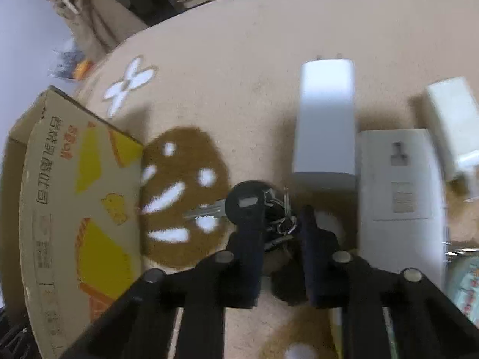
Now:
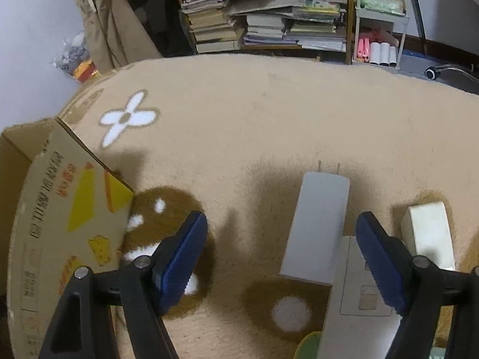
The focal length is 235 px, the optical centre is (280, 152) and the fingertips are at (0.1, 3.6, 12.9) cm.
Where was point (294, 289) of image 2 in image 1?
[319, 204]
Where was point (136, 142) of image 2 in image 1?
[139, 100]
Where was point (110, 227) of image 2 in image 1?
[123, 183]
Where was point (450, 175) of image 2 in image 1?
[462, 65]
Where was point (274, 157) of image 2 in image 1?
[273, 72]
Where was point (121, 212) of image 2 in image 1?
[132, 167]
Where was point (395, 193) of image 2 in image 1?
[404, 86]
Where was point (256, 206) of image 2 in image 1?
[263, 121]
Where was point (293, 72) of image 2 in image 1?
out of view
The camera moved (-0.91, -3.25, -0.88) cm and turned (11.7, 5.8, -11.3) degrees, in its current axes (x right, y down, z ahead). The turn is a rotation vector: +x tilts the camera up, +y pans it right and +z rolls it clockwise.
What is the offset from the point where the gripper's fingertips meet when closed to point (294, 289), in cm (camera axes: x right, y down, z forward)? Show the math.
Match in image 1: (319, 204)
Lens distortion: too large to triangulate
Estimated depth ≈ 13.6 cm
Right of the camera ≈ 0.9 cm
Down from the camera ≈ 9.1 cm
Offset = (right, down, depth) - fingertips = (0.9, 9.1, 13.6) - (0.1, 3.6, 12.9) = (0.8, 5.5, 0.7) cm
Would the fingertips close on that exact spot? no
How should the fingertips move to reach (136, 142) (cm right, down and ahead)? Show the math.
Match in image 1: (139, 100)
Lens distortion: too large to triangulate
Estimated depth ≈ 21.9 cm
Right of the camera ≈ -15.6 cm
Down from the camera ≈ -1.1 cm
Offset = (right, down, depth) - fingertips = (-15.6, -1.1, 21.9) - (0.1, 3.6, 12.9) = (-15.7, -4.7, 9.0) cm
Would the fingertips close on that exact spot? no
